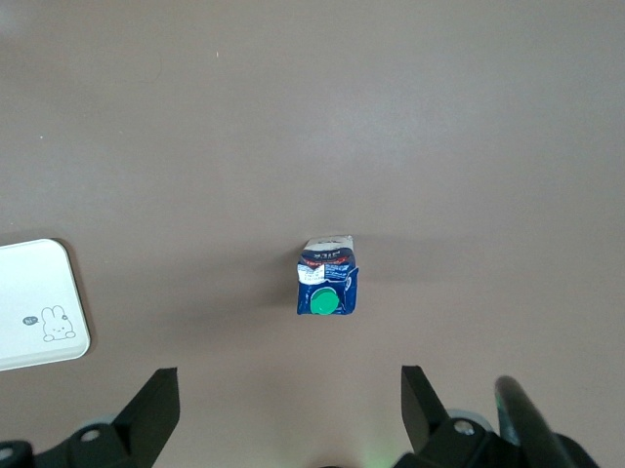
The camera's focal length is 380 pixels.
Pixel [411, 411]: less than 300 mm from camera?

Yes

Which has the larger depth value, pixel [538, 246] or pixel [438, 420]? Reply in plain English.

I'd go with pixel [538, 246].

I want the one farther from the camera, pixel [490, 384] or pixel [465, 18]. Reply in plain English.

Pixel [490, 384] is further.

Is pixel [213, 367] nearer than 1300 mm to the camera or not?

Yes

